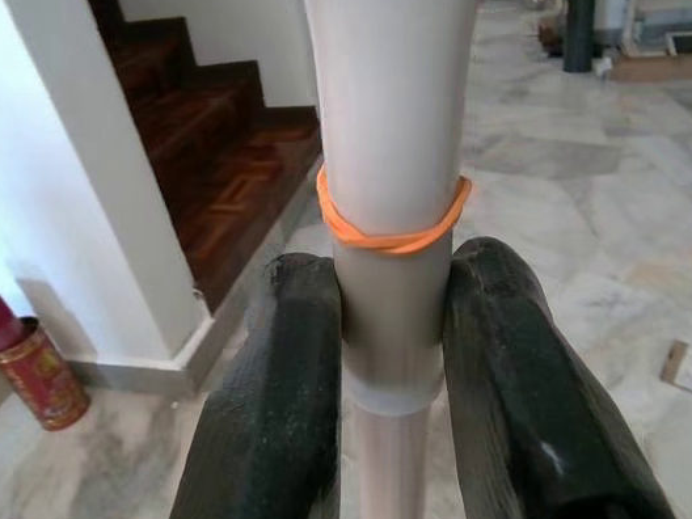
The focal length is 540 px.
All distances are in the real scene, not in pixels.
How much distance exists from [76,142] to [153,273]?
0.928 feet

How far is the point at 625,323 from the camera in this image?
1118 mm

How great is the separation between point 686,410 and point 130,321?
1031mm

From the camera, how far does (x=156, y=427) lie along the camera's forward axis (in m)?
1.09

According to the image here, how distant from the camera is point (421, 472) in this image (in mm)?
133

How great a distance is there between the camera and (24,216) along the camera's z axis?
949 mm

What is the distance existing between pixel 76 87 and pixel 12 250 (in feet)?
1.24

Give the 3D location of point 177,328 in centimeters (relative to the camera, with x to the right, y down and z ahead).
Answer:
(-34.3, 13.9, 109.9)

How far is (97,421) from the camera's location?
1.13 metres

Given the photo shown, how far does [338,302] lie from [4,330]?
110.3 centimetres

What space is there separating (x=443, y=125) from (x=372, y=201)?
14 mm

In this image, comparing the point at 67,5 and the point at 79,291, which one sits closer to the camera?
the point at 67,5

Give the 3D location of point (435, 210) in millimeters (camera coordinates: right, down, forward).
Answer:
(13, -7, 77)

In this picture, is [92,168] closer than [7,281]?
Yes

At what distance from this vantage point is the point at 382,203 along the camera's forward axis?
0.07 m

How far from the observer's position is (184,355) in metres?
1.11

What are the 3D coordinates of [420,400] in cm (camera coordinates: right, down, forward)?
(1.5, 2.9, 11.0)

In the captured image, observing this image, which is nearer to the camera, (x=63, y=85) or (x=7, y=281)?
(x=63, y=85)

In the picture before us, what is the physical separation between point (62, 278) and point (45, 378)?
0.670 feet

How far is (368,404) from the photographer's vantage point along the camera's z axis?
111 millimetres

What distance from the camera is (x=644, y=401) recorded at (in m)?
0.96
